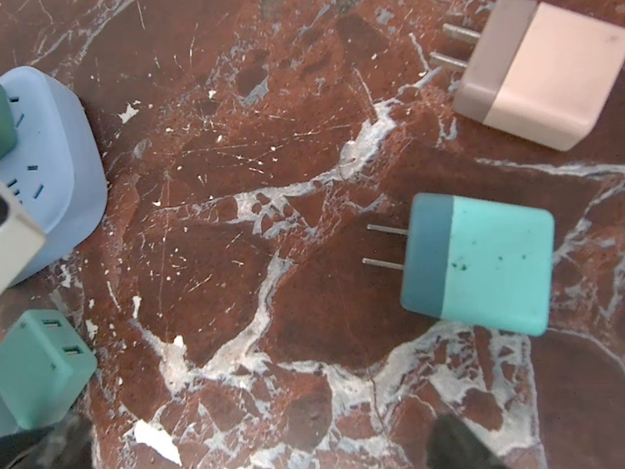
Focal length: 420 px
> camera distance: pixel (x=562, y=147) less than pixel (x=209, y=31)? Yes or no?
Yes
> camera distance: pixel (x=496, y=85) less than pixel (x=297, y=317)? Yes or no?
Yes
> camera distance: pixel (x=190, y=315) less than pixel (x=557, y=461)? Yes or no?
No
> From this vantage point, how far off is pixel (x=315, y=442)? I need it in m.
0.187
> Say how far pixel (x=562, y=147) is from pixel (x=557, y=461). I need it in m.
0.106
